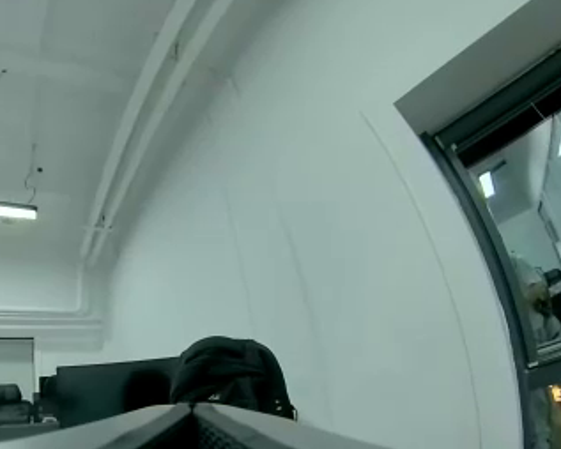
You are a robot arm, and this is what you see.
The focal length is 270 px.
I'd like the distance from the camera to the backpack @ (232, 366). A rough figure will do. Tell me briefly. It's roughly 58 cm from the lens.
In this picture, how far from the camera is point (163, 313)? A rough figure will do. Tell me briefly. Roughly 177 cm.
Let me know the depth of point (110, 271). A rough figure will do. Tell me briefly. 311 cm or so.
